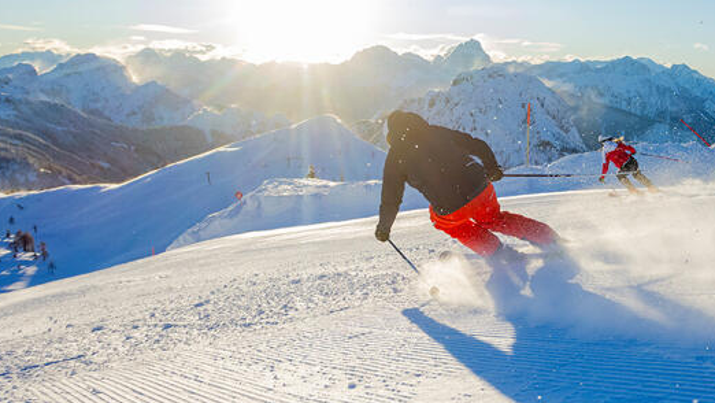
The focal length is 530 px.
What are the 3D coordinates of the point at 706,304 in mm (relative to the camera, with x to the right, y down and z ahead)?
(2430, 721, 3626)

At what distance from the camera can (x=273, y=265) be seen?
857 cm

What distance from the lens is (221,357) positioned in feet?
14.3

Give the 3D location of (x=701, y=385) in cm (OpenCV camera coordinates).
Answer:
(170, 91, 258)

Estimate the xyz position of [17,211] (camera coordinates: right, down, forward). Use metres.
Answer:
(-31.37, 0.93, 49.89)

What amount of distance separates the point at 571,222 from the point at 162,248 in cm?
3358

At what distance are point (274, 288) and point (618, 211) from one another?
5770 millimetres

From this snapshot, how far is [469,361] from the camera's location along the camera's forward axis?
345 centimetres

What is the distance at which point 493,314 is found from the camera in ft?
14.3

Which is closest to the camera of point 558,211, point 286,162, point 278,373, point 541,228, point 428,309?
point 278,373

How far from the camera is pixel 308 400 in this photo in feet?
10.6

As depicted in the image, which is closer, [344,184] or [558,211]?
[558,211]

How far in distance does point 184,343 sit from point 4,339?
2899 millimetres

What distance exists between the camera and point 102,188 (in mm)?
53165

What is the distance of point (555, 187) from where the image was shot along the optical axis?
1714 cm

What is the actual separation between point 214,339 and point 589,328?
10.6 ft

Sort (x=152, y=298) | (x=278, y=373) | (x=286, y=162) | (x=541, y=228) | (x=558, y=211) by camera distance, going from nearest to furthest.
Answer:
1. (x=278, y=373)
2. (x=541, y=228)
3. (x=152, y=298)
4. (x=558, y=211)
5. (x=286, y=162)

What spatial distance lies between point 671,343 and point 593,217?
5.88 metres

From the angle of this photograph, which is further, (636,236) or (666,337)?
(636,236)

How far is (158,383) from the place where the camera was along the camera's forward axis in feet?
13.1

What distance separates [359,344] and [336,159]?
64093 millimetres

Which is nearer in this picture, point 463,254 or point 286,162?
point 463,254

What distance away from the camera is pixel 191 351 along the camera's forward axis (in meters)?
4.69
